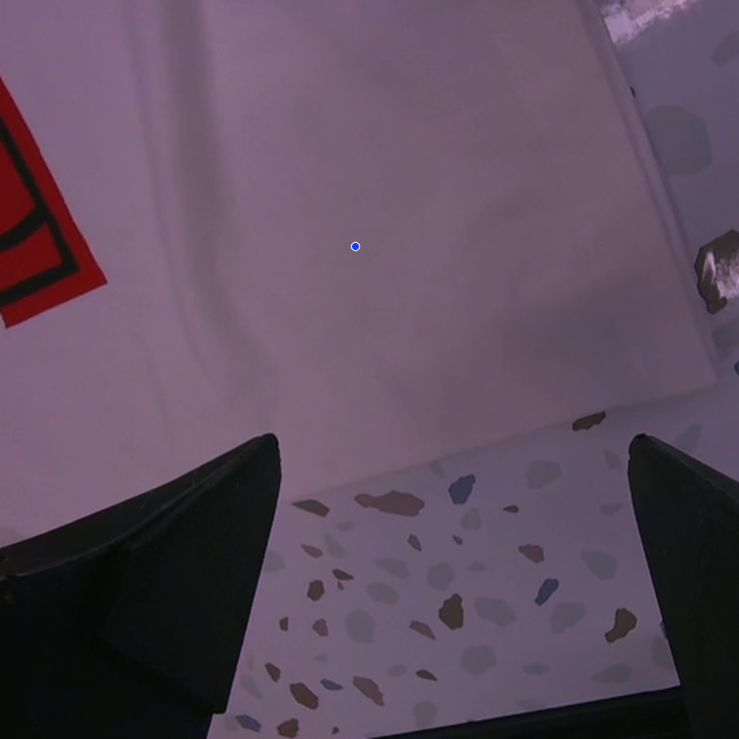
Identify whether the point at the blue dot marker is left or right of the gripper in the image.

Left

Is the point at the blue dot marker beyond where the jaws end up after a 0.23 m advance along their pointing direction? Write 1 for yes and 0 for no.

0

